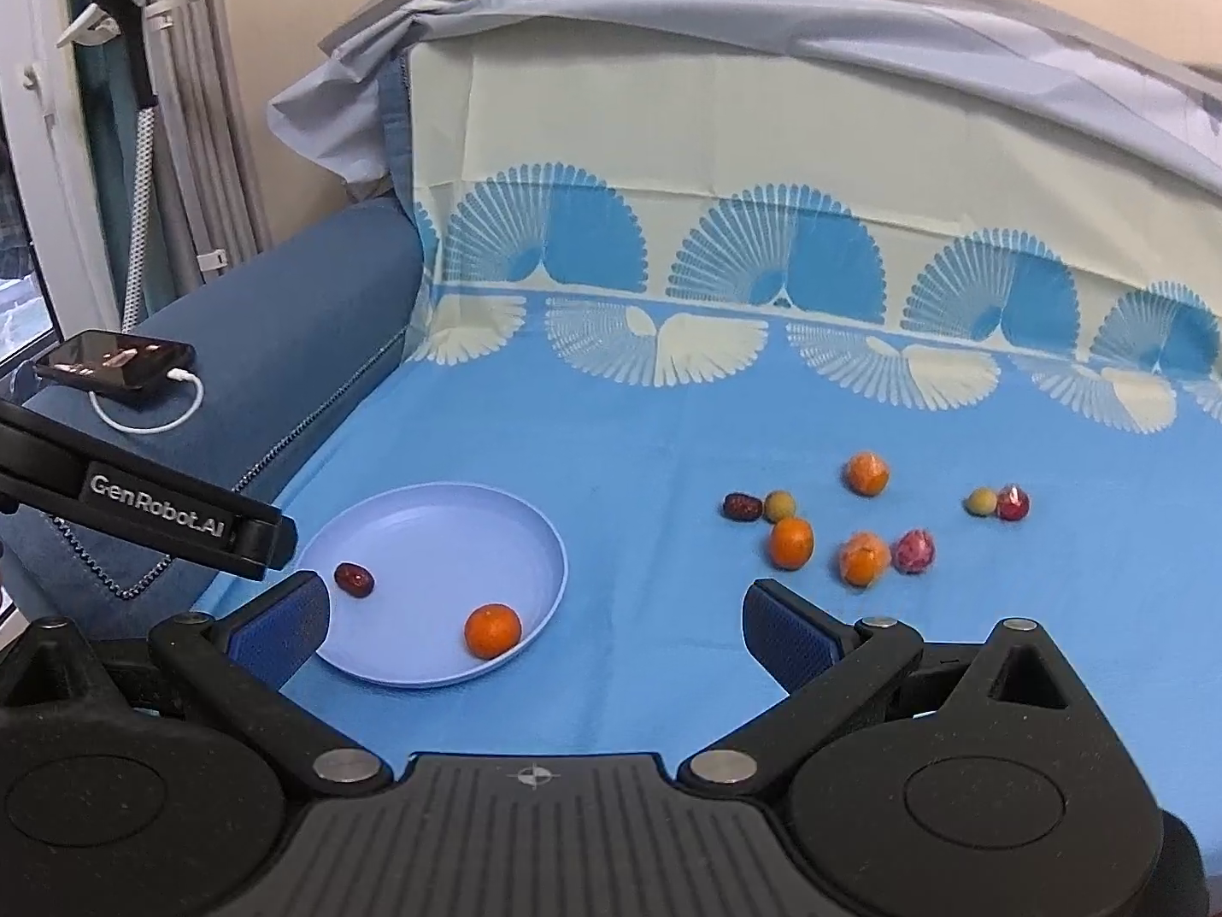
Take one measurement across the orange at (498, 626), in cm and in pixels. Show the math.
Real size: about 3.8 cm
Opposite edges: (466, 643), (518, 617)
Size in the image = sqrt((518 - 466)^2 + (643 - 617)^2) = 58 px
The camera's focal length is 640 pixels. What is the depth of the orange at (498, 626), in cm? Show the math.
Distance from the camera = focal length * real size / size in the image = 640 * 3.8 / 58 = 41.9 cm
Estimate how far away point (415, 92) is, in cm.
77.5
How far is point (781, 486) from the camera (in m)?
0.521
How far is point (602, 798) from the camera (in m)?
0.053
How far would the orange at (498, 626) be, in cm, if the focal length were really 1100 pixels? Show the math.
Distance from the camera = focal length * real size / size in the image = 1100 * 3.8 / 58 = 72.1 cm
